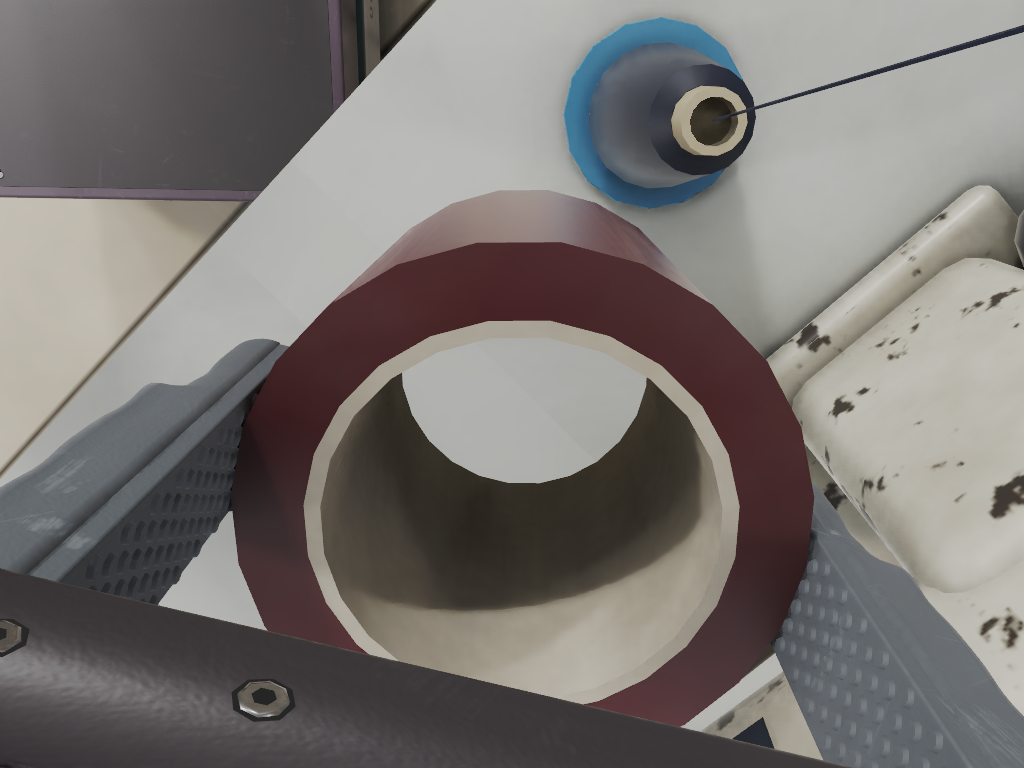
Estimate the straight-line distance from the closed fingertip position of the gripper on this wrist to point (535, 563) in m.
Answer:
0.039

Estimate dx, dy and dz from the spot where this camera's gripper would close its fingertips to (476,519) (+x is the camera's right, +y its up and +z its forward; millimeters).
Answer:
(-12, -21, 45)

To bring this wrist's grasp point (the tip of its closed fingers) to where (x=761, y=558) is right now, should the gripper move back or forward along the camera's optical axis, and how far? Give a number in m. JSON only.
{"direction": "back", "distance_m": 0.033}

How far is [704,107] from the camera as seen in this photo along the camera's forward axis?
0.265 metres

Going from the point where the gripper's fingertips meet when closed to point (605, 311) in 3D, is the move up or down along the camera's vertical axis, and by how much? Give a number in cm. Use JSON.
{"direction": "up", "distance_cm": 2.8}

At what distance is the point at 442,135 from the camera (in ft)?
1.305

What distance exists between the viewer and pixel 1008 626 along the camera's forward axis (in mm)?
237

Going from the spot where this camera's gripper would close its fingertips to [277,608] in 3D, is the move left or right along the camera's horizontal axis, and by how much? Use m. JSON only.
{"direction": "left", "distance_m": 0.046}

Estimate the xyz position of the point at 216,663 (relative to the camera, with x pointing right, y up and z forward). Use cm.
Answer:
(-2.4, -2.2, 6.7)

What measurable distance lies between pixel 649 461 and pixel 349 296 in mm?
107

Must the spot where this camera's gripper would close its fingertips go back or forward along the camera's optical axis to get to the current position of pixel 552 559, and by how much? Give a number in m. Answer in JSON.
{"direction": "forward", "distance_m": 0.027}

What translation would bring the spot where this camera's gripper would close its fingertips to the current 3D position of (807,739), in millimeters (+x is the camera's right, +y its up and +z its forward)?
(89, -94, 76)

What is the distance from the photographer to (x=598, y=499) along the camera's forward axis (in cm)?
23.2

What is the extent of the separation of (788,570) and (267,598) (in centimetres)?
9.6

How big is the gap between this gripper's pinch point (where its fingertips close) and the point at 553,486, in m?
0.070

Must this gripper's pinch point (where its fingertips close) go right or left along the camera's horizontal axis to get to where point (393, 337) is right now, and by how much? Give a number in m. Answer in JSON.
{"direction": "left", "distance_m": 0.022}

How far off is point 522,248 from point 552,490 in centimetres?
12.6

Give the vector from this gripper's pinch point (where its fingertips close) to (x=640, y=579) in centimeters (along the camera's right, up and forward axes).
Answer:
(2.6, -2.6, -0.2)

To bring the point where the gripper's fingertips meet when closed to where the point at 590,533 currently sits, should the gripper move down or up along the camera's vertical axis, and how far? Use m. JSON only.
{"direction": "down", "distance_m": 0.022}

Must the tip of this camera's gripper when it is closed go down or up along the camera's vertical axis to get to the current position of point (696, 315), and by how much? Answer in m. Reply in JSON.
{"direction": "up", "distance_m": 0.027}
